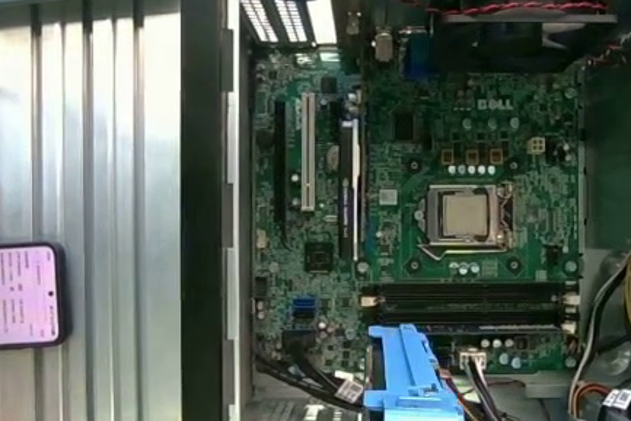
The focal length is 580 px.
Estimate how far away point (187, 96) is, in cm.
27.4
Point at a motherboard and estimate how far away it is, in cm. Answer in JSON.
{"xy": [416, 200], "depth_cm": 43.3}
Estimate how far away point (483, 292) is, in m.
0.429
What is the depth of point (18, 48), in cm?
44.5
